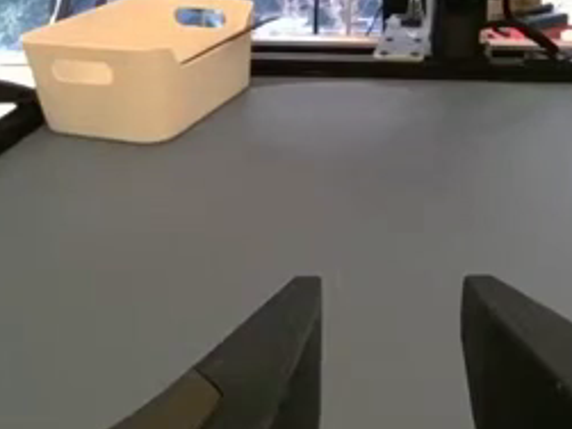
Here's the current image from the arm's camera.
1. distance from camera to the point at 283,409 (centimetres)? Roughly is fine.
7 centimeters
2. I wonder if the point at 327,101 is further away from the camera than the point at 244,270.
yes
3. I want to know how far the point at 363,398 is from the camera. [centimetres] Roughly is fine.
32 centimeters
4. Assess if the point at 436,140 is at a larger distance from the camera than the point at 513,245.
yes
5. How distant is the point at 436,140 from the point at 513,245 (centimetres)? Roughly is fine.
16 centimeters
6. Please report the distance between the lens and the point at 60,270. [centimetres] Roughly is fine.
43 centimeters
